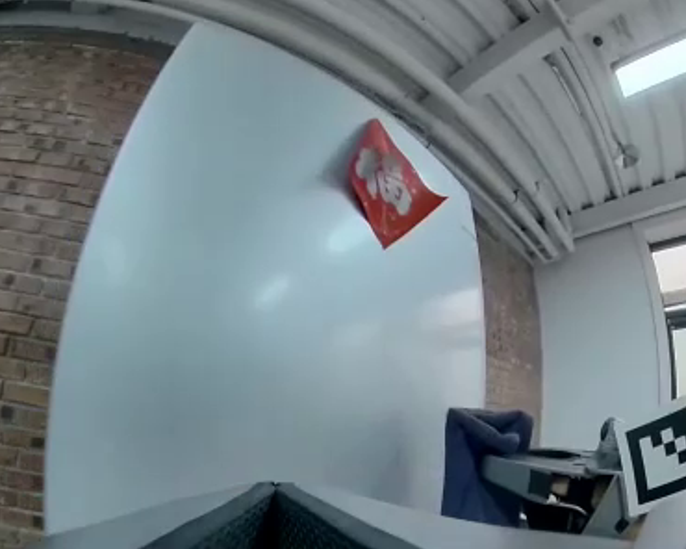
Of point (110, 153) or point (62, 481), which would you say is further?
point (110, 153)

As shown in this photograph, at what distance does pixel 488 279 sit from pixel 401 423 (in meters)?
1.980

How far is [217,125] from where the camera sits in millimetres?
237

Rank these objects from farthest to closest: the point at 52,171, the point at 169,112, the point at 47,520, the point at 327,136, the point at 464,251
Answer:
the point at 52,171 → the point at 464,251 → the point at 327,136 → the point at 169,112 → the point at 47,520

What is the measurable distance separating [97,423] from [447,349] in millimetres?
377

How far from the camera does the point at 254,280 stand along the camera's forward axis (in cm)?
21.1

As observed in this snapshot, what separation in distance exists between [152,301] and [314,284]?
13.3 centimetres

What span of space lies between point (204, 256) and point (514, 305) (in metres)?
2.535

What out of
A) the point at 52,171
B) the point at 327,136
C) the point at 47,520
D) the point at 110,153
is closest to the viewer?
the point at 47,520

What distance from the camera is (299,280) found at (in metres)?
0.237

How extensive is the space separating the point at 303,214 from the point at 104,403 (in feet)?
0.727

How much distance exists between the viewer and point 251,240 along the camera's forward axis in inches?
8.66

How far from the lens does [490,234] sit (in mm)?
2265

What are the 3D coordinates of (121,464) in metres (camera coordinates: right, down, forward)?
(-0.133, 0.113, 0.110)

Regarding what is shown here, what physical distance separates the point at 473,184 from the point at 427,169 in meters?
1.701

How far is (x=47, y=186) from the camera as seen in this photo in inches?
22.19

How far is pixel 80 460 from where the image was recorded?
0.311 feet

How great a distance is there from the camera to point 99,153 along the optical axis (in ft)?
2.278

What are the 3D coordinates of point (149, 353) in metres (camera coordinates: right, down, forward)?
(-0.123, 0.046, 0.146)

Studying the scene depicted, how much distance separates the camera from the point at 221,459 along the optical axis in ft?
0.496

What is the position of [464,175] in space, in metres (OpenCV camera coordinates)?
(0.784, -0.649, 1.851)

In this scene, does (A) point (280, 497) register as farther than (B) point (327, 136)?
No

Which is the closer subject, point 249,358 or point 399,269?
point 249,358
